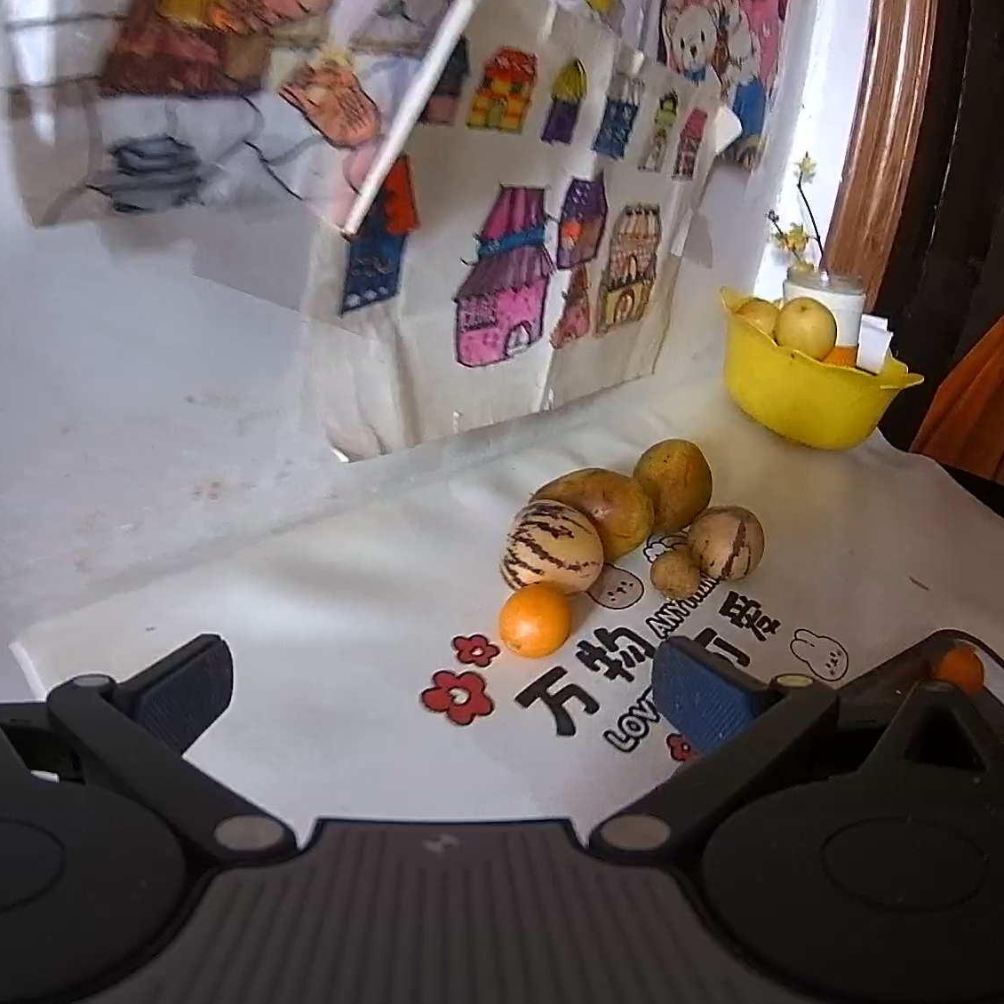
If a finger tracing straight across the picture must touch the striped melon before the small orange fruit located at (961,666), does it start from the right or left? -> Left
If I stand where the camera is, which way do I move my hand to go from the small orange fruit located at (961,666) to the striped melon, right or left? -> Left
